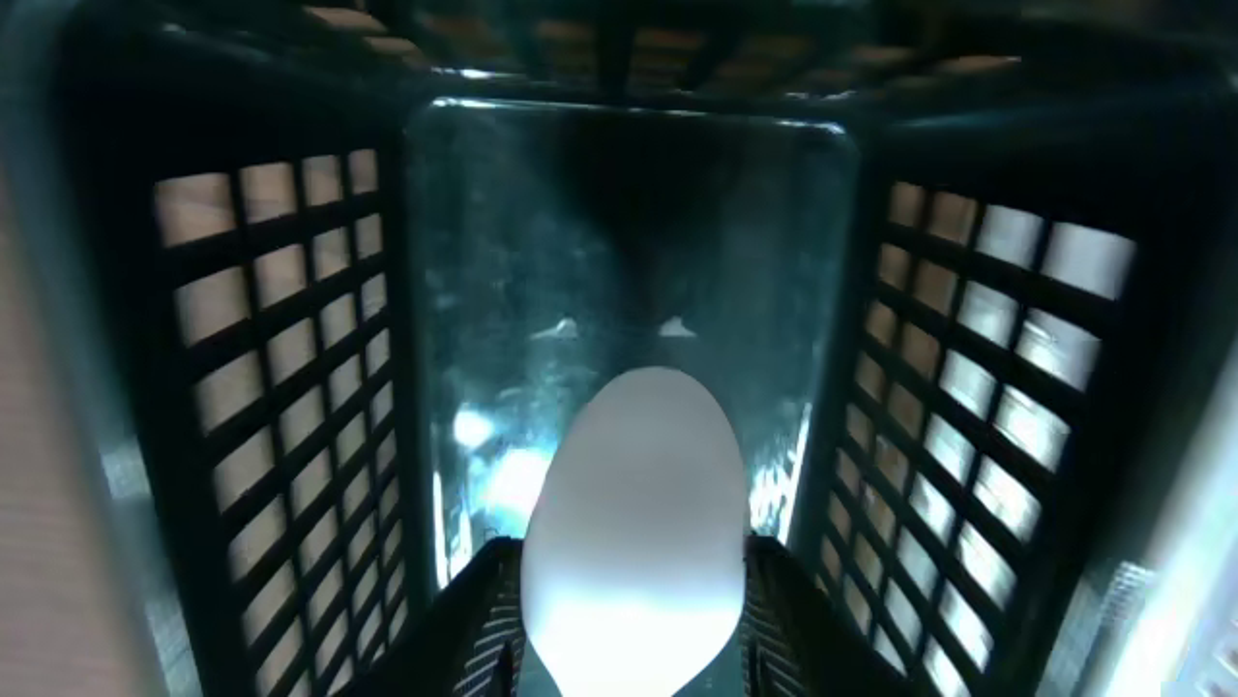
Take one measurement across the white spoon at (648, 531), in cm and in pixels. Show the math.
Physical size ≈ 3.2 cm
Edges: (527, 531), (749, 531)
Apparent size = 749 − 527 = 222 px
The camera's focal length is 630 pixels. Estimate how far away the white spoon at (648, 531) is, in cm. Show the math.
Depth = focal length × physical size / apparent size = 630 × 3.2 / 222 = 9.1 cm
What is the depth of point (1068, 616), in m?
0.085
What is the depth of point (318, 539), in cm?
11.1
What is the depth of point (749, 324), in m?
0.150
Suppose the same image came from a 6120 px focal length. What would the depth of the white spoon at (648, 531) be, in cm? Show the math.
Depth = focal length × physical size / apparent size = 6120 × 3.2 / 222 = 88.2 cm
